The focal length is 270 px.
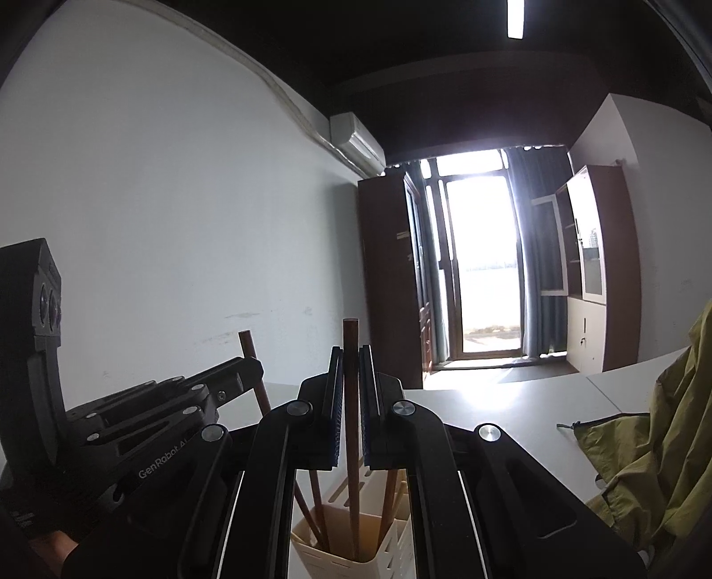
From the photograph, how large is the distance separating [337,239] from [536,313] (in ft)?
7.265

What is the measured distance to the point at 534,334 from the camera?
2.495 m

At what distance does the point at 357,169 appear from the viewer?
233.4cm

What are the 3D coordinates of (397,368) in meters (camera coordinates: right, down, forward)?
(0.347, 0.641, 2.261)

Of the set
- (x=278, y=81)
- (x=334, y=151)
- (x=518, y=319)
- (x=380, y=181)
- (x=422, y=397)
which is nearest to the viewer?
(x=422, y=397)

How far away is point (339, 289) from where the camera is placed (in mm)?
1872

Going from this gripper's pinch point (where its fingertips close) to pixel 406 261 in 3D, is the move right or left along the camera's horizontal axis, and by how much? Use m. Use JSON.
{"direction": "right", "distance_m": 0.390}

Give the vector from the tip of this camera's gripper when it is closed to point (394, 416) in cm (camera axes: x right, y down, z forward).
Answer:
(1.0, 0.0, -5.5)

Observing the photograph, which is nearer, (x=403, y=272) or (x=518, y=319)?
(x=403, y=272)

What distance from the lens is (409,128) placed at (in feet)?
8.007

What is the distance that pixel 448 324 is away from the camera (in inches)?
120.86

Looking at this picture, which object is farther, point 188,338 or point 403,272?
point 403,272

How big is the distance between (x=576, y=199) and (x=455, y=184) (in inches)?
61.31

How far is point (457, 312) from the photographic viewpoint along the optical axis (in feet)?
9.947

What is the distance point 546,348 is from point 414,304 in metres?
1.706

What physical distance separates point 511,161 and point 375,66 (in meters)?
1.800

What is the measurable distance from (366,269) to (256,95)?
5.207 feet

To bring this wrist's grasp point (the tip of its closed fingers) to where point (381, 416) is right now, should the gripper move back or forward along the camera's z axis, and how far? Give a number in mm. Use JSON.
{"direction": "back", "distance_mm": 52}

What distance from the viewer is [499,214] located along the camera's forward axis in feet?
8.969

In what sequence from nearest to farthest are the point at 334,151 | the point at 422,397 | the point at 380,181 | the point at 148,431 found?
1. the point at 148,431
2. the point at 422,397
3. the point at 334,151
4. the point at 380,181

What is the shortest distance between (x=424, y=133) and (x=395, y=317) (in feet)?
6.326

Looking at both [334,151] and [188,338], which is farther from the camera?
[334,151]

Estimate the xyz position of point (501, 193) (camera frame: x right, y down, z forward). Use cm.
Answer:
(166.5, -115.2, 268.2)

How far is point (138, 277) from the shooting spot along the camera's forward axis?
63.0cm

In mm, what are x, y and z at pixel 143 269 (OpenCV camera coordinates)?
(-653, -74, 648)

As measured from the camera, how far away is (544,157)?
89.01 inches

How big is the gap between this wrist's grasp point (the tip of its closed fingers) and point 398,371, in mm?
2254
